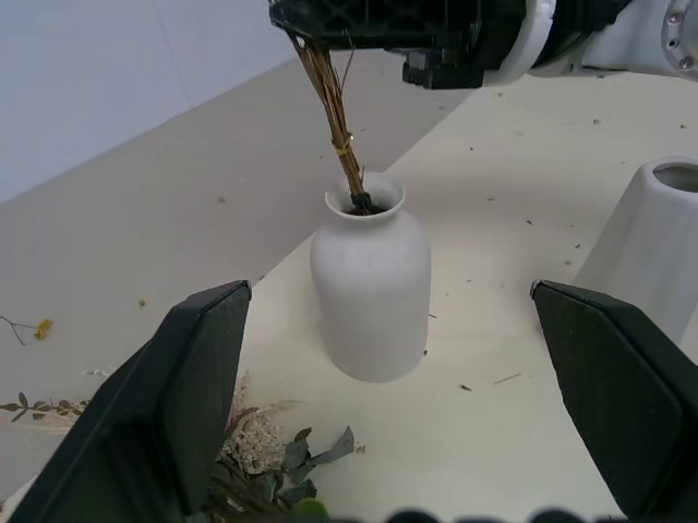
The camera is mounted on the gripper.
From the lens, the surface at x=492, y=279 is about 36.9cm away.
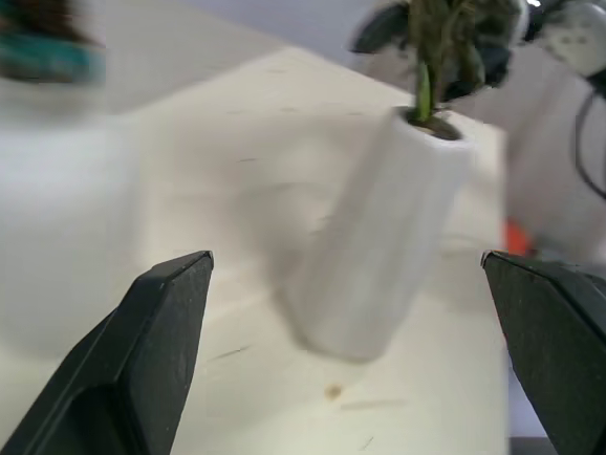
From the lens, the surface at x=415, y=128 is about 18.7cm away.
